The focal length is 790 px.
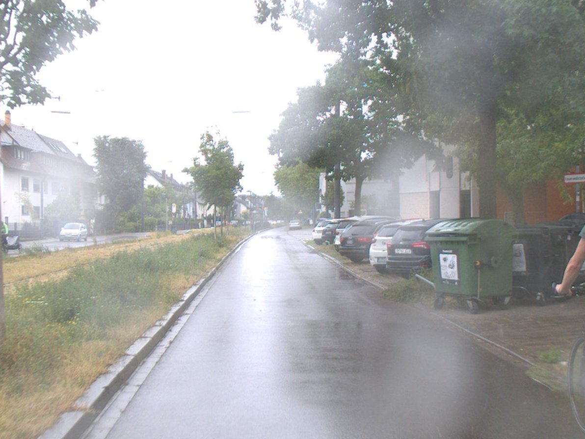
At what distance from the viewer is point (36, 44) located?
7.20 meters

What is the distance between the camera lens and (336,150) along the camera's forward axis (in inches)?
1573

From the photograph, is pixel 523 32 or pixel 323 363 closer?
pixel 323 363

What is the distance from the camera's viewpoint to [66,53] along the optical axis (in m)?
7.48

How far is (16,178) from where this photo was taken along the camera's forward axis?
252ft

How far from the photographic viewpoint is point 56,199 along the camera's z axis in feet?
254

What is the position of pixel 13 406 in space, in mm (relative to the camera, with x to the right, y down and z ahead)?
(-2154, 1381, 6078)

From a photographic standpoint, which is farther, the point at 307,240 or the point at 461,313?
the point at 307,240

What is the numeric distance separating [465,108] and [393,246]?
3605mm

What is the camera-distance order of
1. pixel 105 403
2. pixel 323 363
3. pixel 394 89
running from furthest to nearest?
pixel 394 89
pixel 323 363
pixel 105 403

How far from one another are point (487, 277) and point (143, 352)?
647 cm

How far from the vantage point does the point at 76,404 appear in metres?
5.99

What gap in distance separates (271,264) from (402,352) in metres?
18.6

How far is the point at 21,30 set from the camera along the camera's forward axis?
708cm

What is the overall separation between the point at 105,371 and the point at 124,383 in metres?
0.20

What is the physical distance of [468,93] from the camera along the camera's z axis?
1716 centimetres

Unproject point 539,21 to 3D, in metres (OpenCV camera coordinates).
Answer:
(3.64, -2.78, 11.79)

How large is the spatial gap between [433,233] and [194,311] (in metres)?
4.30

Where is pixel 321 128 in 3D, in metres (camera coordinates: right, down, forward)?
(1.43, -4.27, 39.18)

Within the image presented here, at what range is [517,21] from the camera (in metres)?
11.6

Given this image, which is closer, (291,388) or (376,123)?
(291,388)

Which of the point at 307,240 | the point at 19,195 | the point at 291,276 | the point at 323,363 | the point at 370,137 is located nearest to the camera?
the point at 323,363

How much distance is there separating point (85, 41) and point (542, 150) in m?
19.8
